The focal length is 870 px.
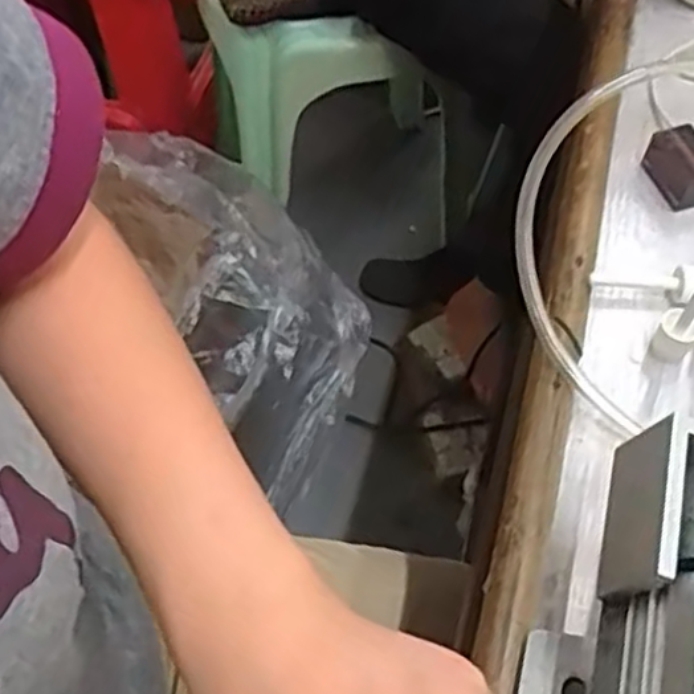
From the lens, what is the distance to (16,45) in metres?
0.27

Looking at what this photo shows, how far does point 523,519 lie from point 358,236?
3.564 ft

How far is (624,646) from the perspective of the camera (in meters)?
0.28

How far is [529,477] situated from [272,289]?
455mm

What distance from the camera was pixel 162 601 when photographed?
0.26m

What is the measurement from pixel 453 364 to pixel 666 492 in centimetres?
88.1

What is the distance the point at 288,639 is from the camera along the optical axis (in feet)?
0.80

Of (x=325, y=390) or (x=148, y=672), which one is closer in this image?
(x=148, y=672)

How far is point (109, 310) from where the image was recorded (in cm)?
32.2

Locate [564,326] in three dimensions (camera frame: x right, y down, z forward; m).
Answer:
(0.105, -0.010, 0.417)

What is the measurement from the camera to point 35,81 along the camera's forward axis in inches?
10.92

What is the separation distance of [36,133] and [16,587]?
0.457 ft

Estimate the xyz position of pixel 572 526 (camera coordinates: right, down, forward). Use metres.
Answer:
(0.098, 0.078, 0.369)

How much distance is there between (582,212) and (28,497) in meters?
0.32

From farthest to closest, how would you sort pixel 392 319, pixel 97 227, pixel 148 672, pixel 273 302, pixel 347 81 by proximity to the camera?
pixel 392 319
pixel 347 81
pixel 273 302
pixel 148 672
pixel 97 227

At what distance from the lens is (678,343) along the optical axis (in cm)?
40.9

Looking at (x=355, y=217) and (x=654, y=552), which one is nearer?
(x=654, y=552)

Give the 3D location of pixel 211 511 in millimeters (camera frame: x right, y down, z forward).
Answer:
(-42, 52, 270)

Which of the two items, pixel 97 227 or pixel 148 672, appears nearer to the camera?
pixel 97 227

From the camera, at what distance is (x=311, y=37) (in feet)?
3.23

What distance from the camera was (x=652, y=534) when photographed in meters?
0.27

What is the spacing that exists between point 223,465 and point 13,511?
0.07m

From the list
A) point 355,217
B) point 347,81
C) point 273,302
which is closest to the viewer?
point 273,302
